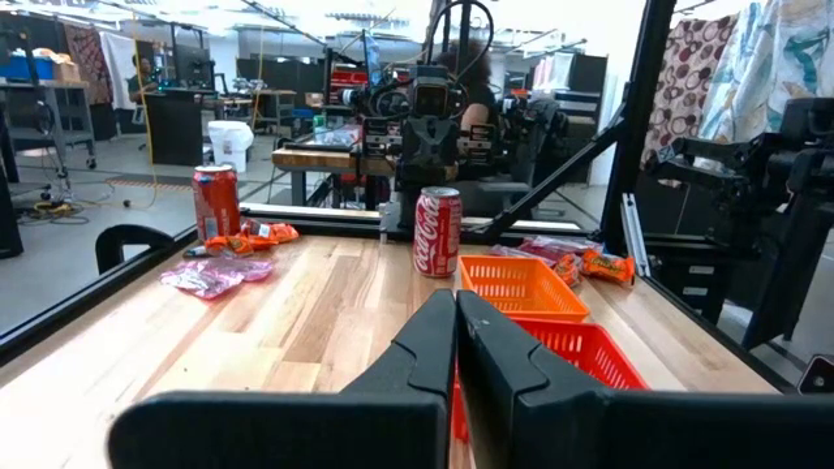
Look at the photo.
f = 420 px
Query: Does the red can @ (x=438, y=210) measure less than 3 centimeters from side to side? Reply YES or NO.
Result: NO
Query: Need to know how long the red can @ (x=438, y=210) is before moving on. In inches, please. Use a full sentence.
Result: The estimated length of the red can @ (x=438, y=210) is 5.0 inches.
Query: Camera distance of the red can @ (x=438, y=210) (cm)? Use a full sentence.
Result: The red can @ (x=438, y=210) has a depth from the camera of 58.3 centimeters.
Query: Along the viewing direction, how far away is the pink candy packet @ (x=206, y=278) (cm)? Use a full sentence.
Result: In camera coordinates, the pink candy packet @ (x=206, y=278) has a depth of 56.2 centimeters.
